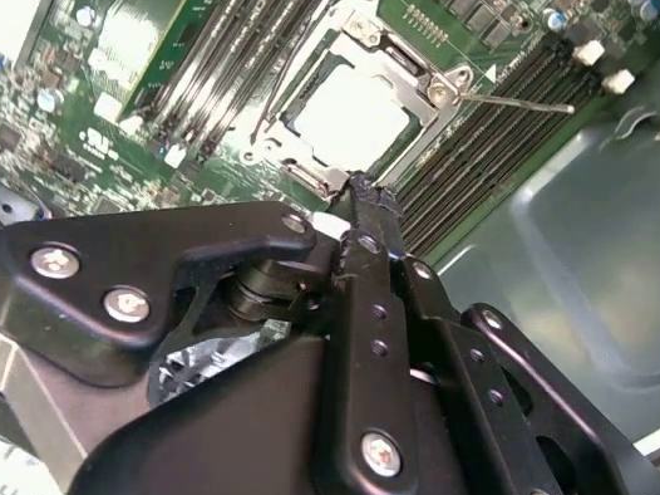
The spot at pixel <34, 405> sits 66 mm from the camera.
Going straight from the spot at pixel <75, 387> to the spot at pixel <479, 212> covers 230 mm.
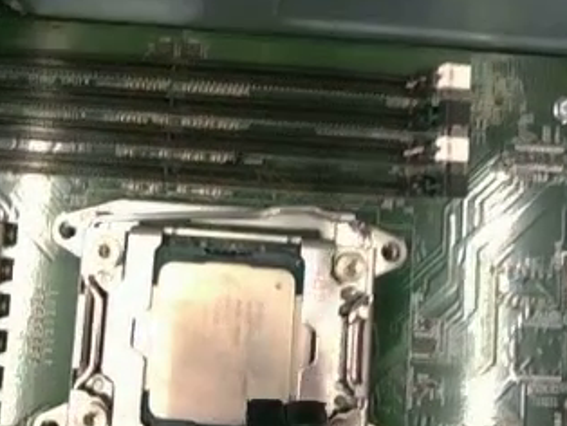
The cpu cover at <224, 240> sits 206 mm from the camera.
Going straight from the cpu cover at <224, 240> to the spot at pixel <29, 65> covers 77 mm.
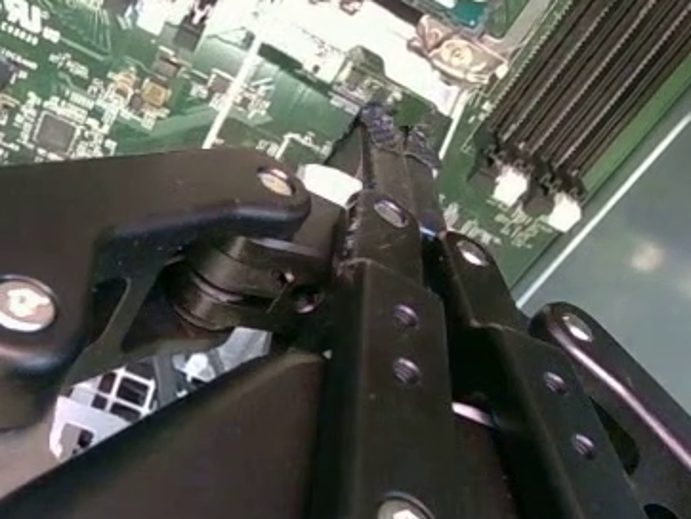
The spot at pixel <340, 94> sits 229 mm from the camera.
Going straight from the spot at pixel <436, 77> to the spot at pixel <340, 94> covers 30 mm.
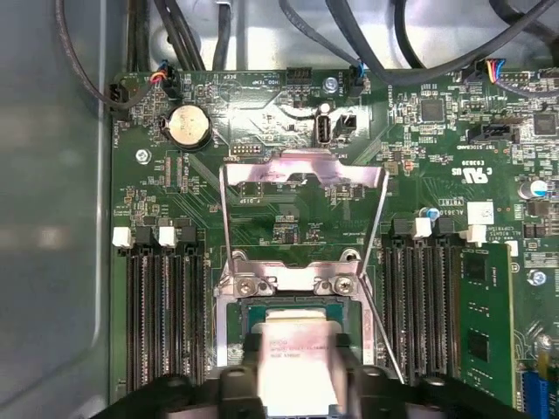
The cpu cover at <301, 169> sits 126 mm from the camera.
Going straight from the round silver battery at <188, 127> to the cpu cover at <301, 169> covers 72 mm.
